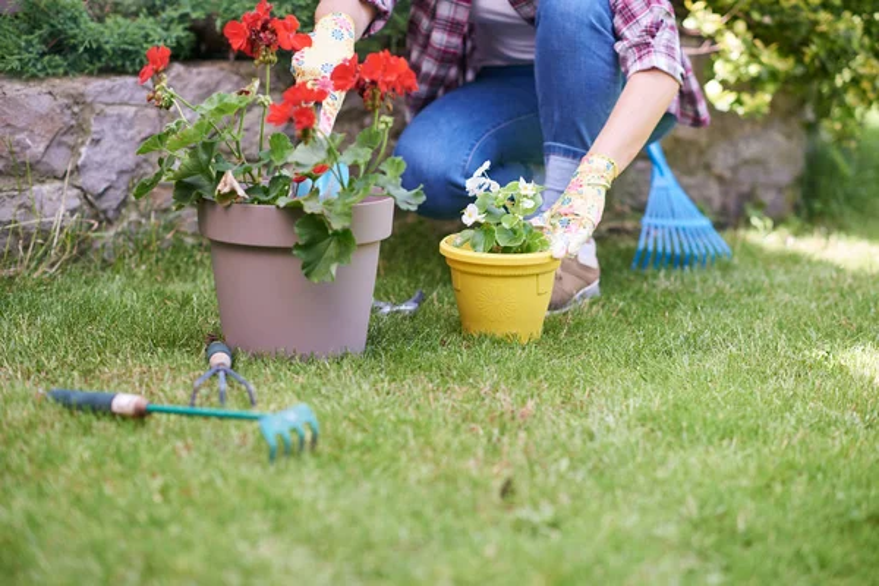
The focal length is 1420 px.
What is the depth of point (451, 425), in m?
1.811
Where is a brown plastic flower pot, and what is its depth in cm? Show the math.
Location: (282, 283)
Opposite edges: (211, 258), (371, 302)
Span in pixels = √((371 - 211)² + (302 - 258)²) = 166 px
Real span ≈ 23.0 cm
Depth = focal length × real span / span in pixels = 1420 × 23.0 / 166 = 196.7 cm
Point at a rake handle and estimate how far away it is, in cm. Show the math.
Location: (136, 406)
Opposite edges: (49, 396), (262, 416)
Span in pixels = √((262 - 49)² + (416 - 396)²) = 214 px
Real span ≈ 27.0 cm
Depth = focal length × real span / span in pixels = 1420 × 27.0 / 214 = 179.2 cm
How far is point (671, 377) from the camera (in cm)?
199.9
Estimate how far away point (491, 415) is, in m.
1.848
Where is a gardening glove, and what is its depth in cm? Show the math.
Location: (325, 60)
Opposite edges: (318, 129), (334, 12)
Span in pixels = √((334 - 318)² + (129 - 12)²) = 118 px
Real span ≈ 17.5 cm
Depth = focal length × real span / span in pixels = 1420 × 17.5 / 118 = 210.6 cm
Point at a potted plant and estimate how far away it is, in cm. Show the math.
Location: (501, 260)
Opposite edges: (488, 161), (506, 336)
Span in pixels = √((506 - 488)² + (336 - 161)²) = 176 px
Real span ≈ 26.0 cm
Depth = focal length × real span / span in pixels = 1420 × 26.0 / 176 = 209.8 cm
